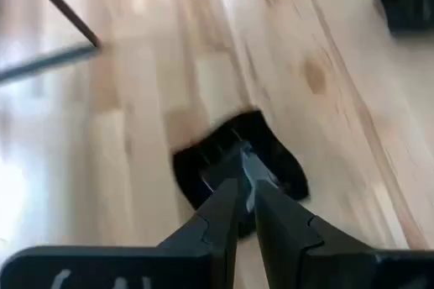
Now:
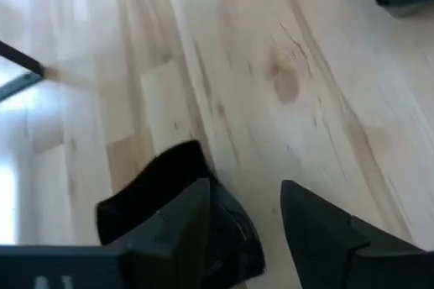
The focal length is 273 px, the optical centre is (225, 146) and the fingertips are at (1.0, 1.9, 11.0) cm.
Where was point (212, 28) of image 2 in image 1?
[259, 32]
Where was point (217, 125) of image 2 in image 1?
[261, 103]
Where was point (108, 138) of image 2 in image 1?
[164, 106]
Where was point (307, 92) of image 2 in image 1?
[331, 86]
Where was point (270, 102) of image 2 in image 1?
[304, 90]
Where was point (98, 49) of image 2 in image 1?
[155, 33]
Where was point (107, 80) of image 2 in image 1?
[163, 59]
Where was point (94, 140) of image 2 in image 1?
[150, 107]
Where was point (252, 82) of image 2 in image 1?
[290, 75]
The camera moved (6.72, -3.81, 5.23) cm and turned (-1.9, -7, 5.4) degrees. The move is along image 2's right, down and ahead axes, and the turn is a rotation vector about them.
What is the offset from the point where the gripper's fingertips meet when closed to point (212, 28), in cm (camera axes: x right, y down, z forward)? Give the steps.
Same point in image 1: (259, 32)
Lens distortion: small
Corrected for the turn = (259, 32) rotated by (1.9, 7, -5.4) degrees = (282, 14)
Shift in x = 282 - 212 = 70 px
Pixels from centre = 282 - 225 = 57 px
Depth = (focal length * move right - pixels from centre * move ahead) / shift = (273 * 6.72 - 57 * 5.23) / 70 = (1834.56 - 298.11) / 70 = 1536.45 / 70 = 21.9 cm
Right of the camera = (x - centre x) * depth / focal length = (212 - 225) * 21.9 / 273 = -1.0 cm
Down from the camera = (y - centre y) * depth / focal length = (28 - 146) * 21.9 / 273 = -9.5 cm
From the fingertips = (right, down, depth) - fingertips = (-1.0, -9.5, 21.9) - (1.0, 1.9, 11.0) = (-2.0, -11.4, 10.9) cm
Is that point where the fingertips would close? no
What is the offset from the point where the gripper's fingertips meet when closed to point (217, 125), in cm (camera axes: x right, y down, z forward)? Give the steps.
Same point in image 1: (261, 103)
Lens distortion: small
Corrected for the turn = (261, 103) rotated by (1.9, 7, -5.4) degrees = (291, 88)
Shift in x = 291 - 217 = 74 px
Pixels from centre = 291 - 225 = 66 px
Depth = (focal length * move right - pixels from centre * move ahead) / shift = (273 * 6.72 - 66 * 5.23) / 74 = (1834.56 - 345.18) / 74 = 1489.38 / 74 = 20.1 cm
Right of the camera = (x - centre x) * depth / focal length = (217 - 225) * 20.1 / 273 = -0.6 cm
Down from the camera = (y - centre y) * depth / focal length = (125 - 146) * 20.1 / 273 = -1.5 cm
From the fingertips = (right, down, depth) - fingertips = (-0.6, -1.5, 20.1) - (1.0, 1.9, 11.0) = (-1.6, -3.4, 9.1) cm
Is that point where the fingertips would close? no
